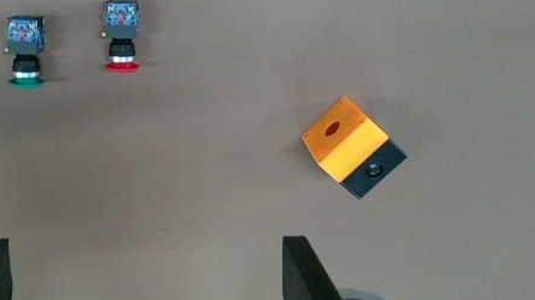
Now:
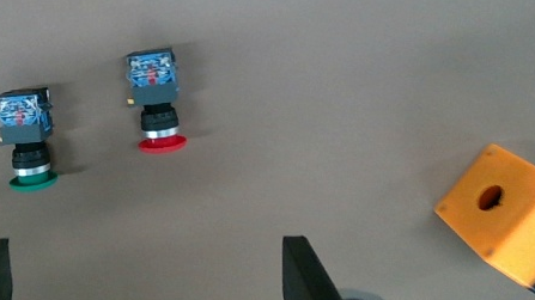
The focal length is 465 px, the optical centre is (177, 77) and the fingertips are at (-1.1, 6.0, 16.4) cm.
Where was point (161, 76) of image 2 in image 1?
[127, 20]
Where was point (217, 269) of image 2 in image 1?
[148, 163]
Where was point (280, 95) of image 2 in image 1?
[209, 44]
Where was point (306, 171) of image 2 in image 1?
[219, 100]
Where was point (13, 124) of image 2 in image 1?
[17, 40]
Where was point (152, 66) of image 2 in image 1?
[122, 11]
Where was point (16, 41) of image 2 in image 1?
out of view
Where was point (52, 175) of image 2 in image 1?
[39, 80]
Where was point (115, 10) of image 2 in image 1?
out of view
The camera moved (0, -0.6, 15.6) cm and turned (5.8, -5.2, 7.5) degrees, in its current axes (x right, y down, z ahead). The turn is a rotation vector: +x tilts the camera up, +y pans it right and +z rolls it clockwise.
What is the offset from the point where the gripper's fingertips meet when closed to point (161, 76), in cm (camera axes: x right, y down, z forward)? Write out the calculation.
Match in image 1: (127, 20)
Lens distortion: small
Without the rotation = (127, 20) rotated by (-5.8, 5.2, -7.5) degrees = (166, 72)
Shift in x = 166 - 161 = 5 px, too small to triangulate
Estimated depth ≈ 34.4 cm
Right of the camera = (x - centre x) * depth / focal length = (161 - 177) * 34.4 / 465 = -1.2 cm
Down from the camera = (y - centre y) * depth / focal length = (76 - 77) * 34.4 / 465 = -0.1 cm
Offset = (right, down, depth) - fingertips = (-1.2, -0.1, 34.4) - (-1.1, 6.0, 16.4) = (-0.1, -6.1, 18.0) cm
Between the fingers? no
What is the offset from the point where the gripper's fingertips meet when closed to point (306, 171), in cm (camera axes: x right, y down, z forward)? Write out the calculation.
Match in image 1: (219, 100)
Lens distortion: small
Without the rotation = (219, 100) rotated by (-5.8, 5.2, -7.5) degrees = (268, 139)
Shift in x = 268 - 306 = -38 px
Pixels from centre = 268 - 177 = 91 px
Depth = (focal length * move right - pixels from centre * move ahead) / shift = (465 * 0 - 91 * 15.6) / (-38) = (0 - 1419.6) / (-38) = -1419.6 / (-38) = 37.4 cm
Right of the camera = (x - centre x) * depth / focal length = (306 - 177) * 37.4 / 465 = 10.4 cm
Down from the camera = (y - centre y) * depth / focal length = (171 - 77) * 37.4 / 465 = 7.6 cm
Offset = (right, down, depth) - fingertips = (10.4, 7.6, 37.4) - (-1.1, 6.0, 16.4) = (11.5, 1.6, 21.0) cm
Between the fingers? no
